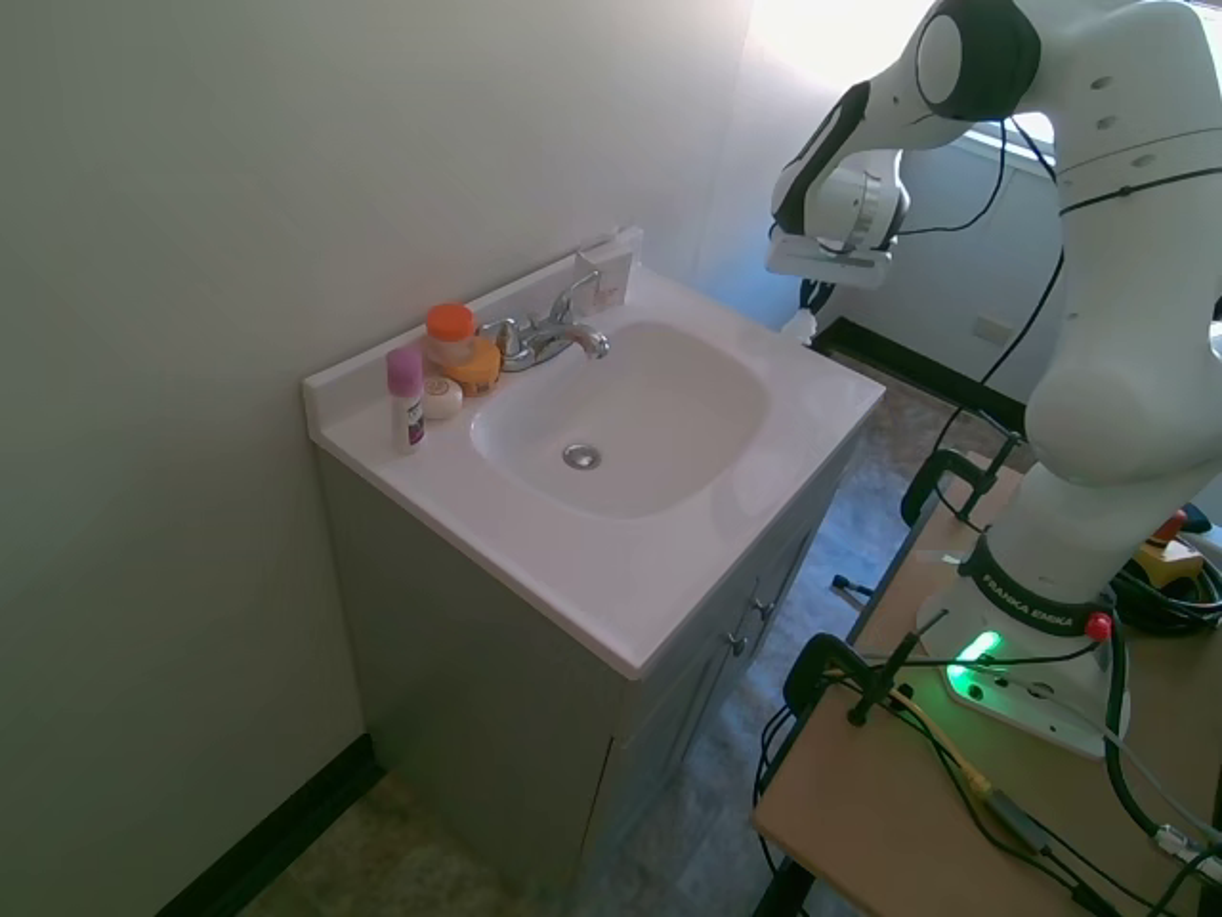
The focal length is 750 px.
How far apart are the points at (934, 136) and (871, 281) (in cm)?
39.3
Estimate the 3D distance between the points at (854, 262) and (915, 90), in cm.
40.2
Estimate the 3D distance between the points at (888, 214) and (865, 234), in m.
0.04
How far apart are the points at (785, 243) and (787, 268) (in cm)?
4.7
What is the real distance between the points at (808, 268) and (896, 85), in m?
0.39
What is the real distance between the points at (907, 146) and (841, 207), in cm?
14.6
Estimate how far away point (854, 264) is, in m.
1.20
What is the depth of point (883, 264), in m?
1.19
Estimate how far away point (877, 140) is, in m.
0.86
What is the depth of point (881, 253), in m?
1.17
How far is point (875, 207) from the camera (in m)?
1.00
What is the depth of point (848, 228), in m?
1.02
